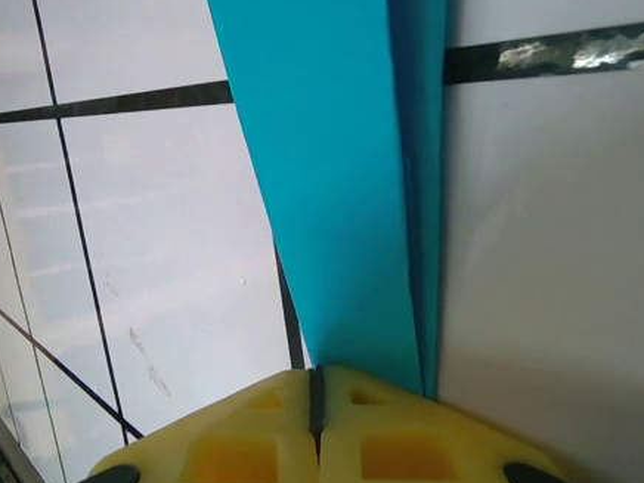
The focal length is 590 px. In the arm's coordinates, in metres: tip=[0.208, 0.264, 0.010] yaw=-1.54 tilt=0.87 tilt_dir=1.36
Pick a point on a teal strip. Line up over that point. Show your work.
Teal strip: at (307, 93)
Where the gripper would land: (339, 391)
Error right in the picture ≈ 0.003 m
Error up in the picture ≈ 0.050 m
Picture right, in the arm's axes = (cos(yaw), sin(yaw)) = (cos(-1.54), sin(-1.54)) = (0.031, -1.000)
Picture up, in the arm's axes = (-sin(yaw), cos(yaw)) = (1.000, 0.031)
Move = error right * picture right + error up * picture up = 0.003 * (0.031, -1.000) + 0.050 * (1.000, 0.031) = (0.050, -0.001) m
Goal = tip + move = (0.208, 0.264) + (0.050, -0.001) = (0.258, 0.263) m
Distance to move = sqrt(0.050^2 + (-0.001)^2) = 0.050 m
Lined up before the move (within 0.02 m)? 0.050 >= 0.02, so no
